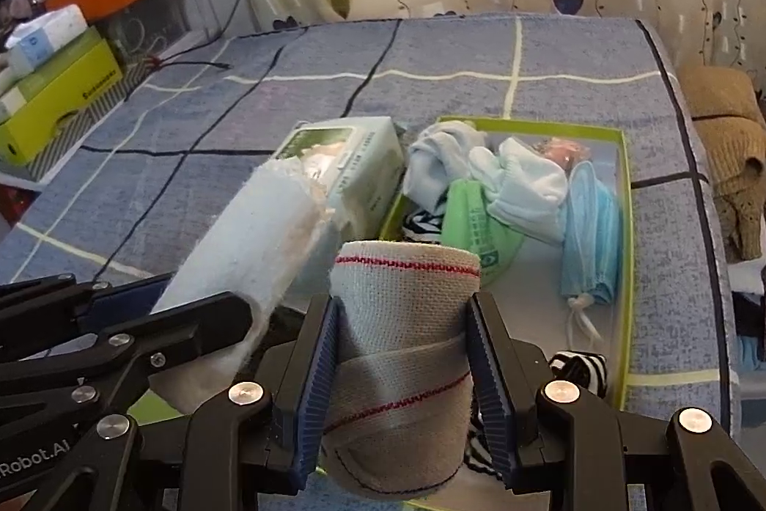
<question>Is the width of the white towel @ (523, 185) above 0.02 m? Write 1 for yes and 0 for no.</question>
<answer>1</answer>
<question>How far does the camera sit from the white towel @ (523, 185)? Tell me briefly.</question>
<answer>Roughly 0.252 m from the viewpoint.</answer>
